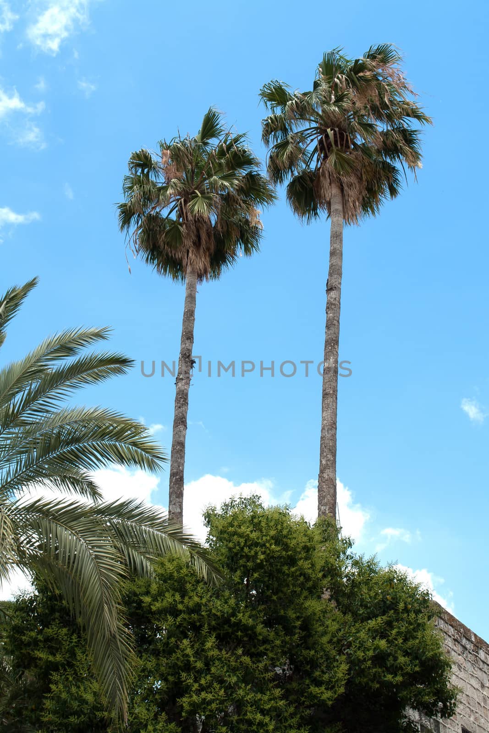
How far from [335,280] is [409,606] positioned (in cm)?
879

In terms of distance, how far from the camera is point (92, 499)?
497 inches

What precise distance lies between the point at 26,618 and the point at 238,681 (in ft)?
11.5

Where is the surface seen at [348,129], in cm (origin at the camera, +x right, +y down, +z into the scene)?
(262, -595, 1966)

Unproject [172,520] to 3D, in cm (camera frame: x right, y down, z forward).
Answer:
(-109, 232, 1184)

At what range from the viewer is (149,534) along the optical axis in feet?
36.7

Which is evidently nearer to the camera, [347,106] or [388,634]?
[388,634]

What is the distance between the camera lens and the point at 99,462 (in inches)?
439

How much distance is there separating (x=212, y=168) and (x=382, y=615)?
13.0 m

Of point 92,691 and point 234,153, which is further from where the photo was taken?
point 234,153

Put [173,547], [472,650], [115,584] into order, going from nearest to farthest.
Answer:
1. [115,584]
2. [173,547]
3. [472,650]

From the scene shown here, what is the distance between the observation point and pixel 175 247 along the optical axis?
21.0m

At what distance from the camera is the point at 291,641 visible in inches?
444

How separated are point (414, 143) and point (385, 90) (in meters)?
1.64

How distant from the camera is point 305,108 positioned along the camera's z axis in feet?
65.2

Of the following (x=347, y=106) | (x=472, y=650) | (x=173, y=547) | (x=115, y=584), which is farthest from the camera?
(x=347, y=106)

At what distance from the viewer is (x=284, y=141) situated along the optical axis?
2023cm

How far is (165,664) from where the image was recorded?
10961 millimetres

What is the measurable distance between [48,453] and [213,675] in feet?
12.3

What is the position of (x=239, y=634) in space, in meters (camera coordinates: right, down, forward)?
(-0.07, 3.77, 11.02)

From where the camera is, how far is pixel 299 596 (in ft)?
37.5

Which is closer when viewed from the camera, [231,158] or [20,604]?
[20,604]

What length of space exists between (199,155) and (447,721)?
1489 cm
